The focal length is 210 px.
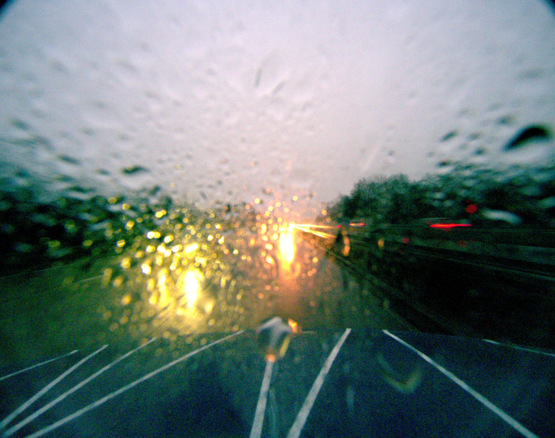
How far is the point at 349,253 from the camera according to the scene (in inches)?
391

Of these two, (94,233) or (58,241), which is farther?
(94,233)

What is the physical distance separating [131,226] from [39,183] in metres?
6.68

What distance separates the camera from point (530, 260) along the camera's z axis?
252 centimetres

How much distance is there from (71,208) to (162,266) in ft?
39.8

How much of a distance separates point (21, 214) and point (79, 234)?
4244mm

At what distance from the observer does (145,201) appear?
25084mm

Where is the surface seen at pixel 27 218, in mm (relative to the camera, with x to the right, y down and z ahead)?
(-12425, -12, 10426)

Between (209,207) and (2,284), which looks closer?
(2,284)

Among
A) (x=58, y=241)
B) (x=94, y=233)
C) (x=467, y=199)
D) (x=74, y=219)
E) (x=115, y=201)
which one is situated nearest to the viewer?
(x=58, y=241)

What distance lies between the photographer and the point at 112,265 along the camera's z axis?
372 inches

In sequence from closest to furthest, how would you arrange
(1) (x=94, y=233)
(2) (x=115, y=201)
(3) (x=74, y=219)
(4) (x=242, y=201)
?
(1) (x=94, y=233), (3) (x=74, y=219), (2) (x=115, y=201), (4) (x=242, y=201)

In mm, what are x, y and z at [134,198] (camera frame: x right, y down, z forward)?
(-14349, -1999, 21034)

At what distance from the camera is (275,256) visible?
1013 centimetres

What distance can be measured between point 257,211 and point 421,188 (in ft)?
170

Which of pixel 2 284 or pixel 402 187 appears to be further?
pixel 402 187

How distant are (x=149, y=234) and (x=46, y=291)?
50.2 ft

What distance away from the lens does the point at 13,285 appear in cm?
650

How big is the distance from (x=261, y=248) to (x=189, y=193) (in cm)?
2761

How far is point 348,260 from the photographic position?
8421 mm

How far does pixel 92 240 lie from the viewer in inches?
535

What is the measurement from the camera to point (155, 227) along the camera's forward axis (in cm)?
2101

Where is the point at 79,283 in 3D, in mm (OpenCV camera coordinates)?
(-6189, 2028, 6457)
